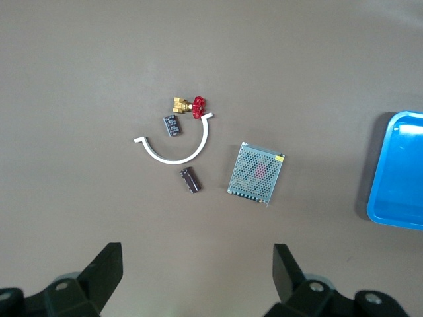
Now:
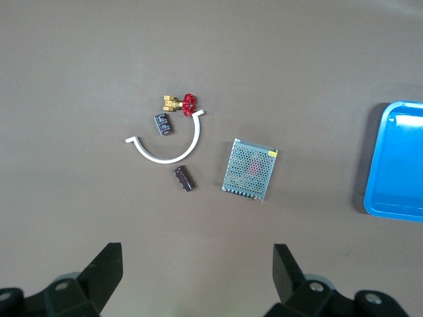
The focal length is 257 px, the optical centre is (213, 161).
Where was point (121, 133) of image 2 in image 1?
[130, 133]
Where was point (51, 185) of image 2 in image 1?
[57, 182]
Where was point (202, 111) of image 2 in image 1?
[211, 114]
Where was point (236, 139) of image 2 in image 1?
[243, 143]
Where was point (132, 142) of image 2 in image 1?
[140, 142]
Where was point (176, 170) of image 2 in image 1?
[183, 171]
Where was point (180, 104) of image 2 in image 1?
[190, 106]
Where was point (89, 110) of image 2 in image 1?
[99, 109]
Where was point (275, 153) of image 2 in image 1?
[281, 158]
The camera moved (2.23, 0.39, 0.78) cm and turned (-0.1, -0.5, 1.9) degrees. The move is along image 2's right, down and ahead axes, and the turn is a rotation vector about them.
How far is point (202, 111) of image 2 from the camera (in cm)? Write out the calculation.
In image 1: (211, 114)
Lens distortion: small
Corrected for the turn = (211, 114) rotated by (0.1, 0.5, -1.9) degrees = (212, 114)
Parallax in x = 212 - 202 = 10 px
Pixels from centre = 212 - 213 = -1 px
Depth = (focal length * move right - pixels from centre * move ahead) / parallax = (257 * 2.23 - (-1) * 0.78) / 10 = (573.11 - (-0.78)) / 10 = 573.89 / 10 = 57.4 cm
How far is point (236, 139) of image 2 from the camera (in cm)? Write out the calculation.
In image 1: (243, 143)
Lens distortion: small
Corrected for the turn = (243, 143) rotated by (0.1, 0.5, -1.9) degrees = (245, 142)
Parallax in x = 245 - 236 = 9 px, too small to triangulate
Estimated depth ~ 60.3 cm
